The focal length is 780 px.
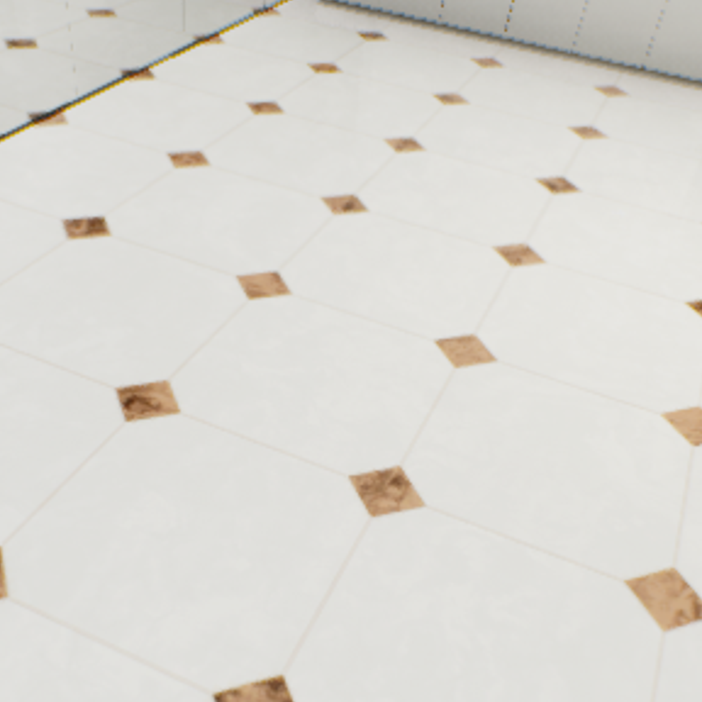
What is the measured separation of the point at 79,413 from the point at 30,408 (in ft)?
0.45

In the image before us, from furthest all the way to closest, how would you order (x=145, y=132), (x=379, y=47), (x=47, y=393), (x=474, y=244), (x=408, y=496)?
(x=379, y=47) > (x=145, y=132) > (x=474, y=244) > (x=47, y=393) > (x=408, y=496)

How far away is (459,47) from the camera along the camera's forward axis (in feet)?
17.8

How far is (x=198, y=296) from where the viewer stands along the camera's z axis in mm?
2747

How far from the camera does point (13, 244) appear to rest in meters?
2.87

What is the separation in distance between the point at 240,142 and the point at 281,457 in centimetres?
213

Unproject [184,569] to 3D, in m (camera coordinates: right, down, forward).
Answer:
(-0.40, 0.52, 1.77)

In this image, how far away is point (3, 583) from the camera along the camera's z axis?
1669 millimetres

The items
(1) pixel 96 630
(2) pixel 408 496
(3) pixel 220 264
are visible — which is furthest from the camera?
(3) pixel 220 264

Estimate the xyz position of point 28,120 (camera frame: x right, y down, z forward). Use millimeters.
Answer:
(-1500, -1020, 3774)

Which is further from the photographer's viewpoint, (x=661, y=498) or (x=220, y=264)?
(x=220, y=264)

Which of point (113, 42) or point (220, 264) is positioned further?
point (113, 42)

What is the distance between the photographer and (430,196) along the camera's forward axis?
3610mm

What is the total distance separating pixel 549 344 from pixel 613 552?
926mm

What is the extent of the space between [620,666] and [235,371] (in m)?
1.37

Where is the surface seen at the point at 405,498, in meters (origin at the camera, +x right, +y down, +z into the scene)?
(0.14, 0.41, 2.06)

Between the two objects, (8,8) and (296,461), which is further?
(8,8)

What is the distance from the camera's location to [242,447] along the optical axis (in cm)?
215

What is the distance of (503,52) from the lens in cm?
544

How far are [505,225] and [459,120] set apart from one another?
1132 mm

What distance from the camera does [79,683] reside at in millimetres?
1490

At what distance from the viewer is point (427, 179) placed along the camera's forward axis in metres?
3.75

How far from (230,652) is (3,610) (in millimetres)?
517
